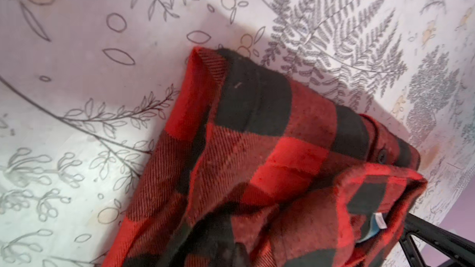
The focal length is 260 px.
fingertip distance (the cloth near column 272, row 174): 4 centimetres
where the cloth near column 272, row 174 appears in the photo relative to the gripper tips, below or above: above
